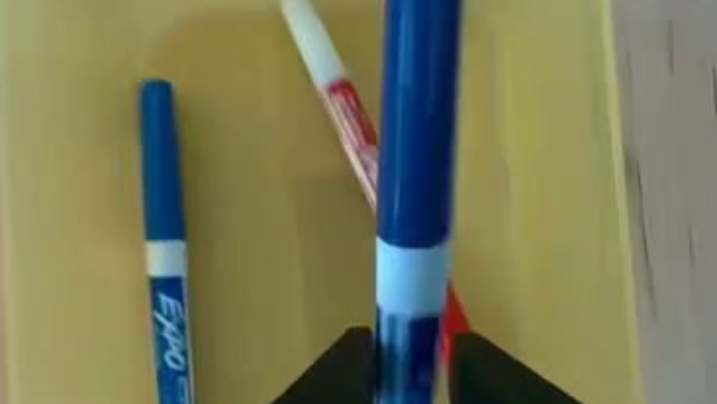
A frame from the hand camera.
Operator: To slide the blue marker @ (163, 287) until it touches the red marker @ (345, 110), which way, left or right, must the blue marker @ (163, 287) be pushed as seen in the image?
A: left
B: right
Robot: B
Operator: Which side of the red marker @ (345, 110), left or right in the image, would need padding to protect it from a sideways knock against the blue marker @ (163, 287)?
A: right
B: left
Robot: B
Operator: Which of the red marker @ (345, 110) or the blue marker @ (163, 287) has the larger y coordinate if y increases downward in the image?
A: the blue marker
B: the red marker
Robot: A
